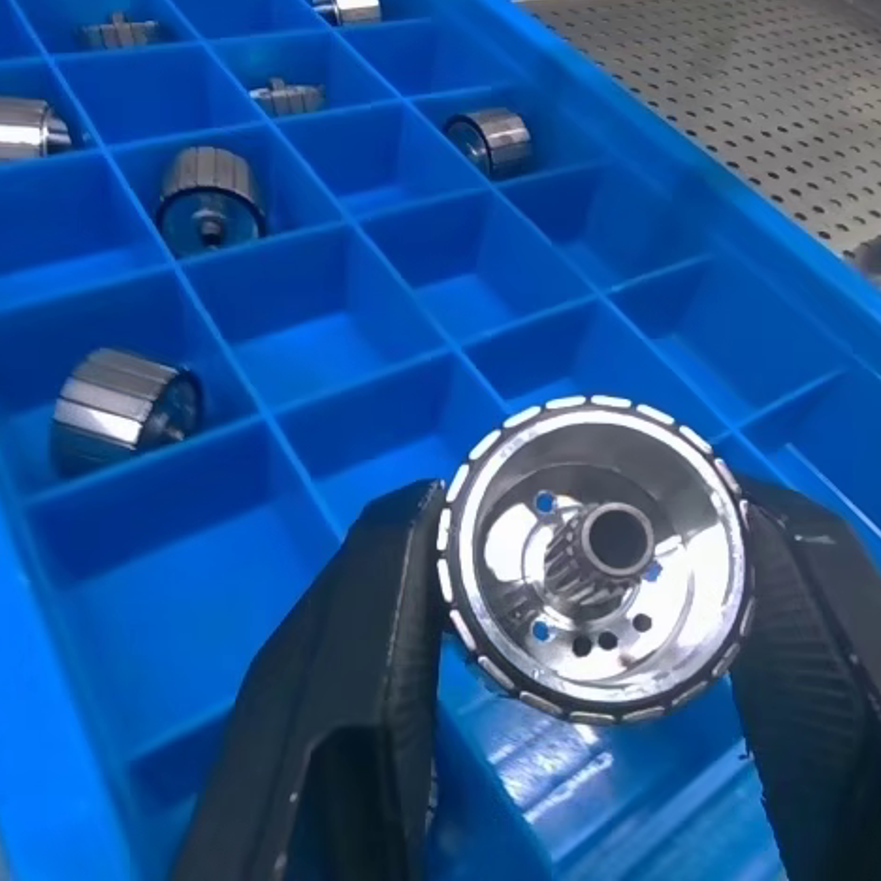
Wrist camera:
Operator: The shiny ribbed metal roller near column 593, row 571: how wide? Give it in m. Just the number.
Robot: 0.036
